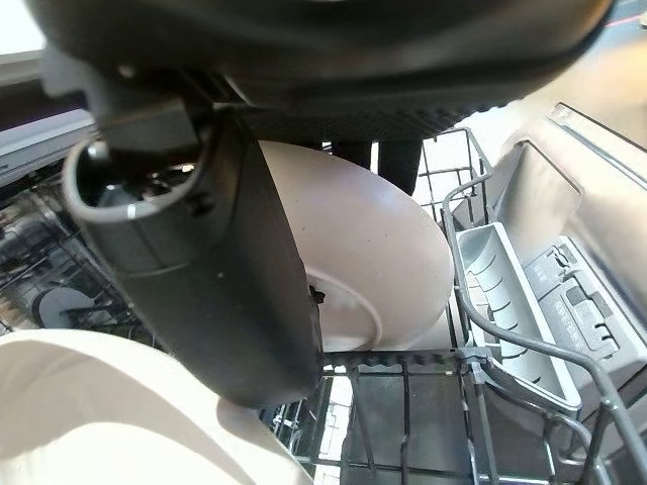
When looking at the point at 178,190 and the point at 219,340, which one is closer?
the point at 178,190

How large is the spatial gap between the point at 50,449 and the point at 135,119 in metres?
0.19

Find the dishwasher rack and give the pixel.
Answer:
(526, 354)

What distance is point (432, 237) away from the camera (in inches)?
4.90

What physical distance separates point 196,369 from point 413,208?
93 millimetres

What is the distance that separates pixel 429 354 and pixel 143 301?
0.16 meters

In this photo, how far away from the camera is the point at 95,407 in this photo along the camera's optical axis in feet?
0.46

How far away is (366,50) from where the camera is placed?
1.69 inches

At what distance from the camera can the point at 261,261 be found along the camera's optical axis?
0.06 m

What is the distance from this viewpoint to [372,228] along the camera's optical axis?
0.389ft

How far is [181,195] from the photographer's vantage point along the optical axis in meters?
0.04

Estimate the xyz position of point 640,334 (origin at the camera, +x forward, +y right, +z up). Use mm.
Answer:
(197, 210, -53)

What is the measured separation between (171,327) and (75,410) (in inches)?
5.30

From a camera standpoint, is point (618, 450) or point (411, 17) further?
point (618, 450)

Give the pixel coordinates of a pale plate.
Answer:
[375,252]

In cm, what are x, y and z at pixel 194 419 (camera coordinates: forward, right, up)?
(9.3, -3.8, -5.0)

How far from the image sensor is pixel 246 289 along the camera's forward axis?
6.1 centimetres

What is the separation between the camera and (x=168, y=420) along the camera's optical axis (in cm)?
12.2
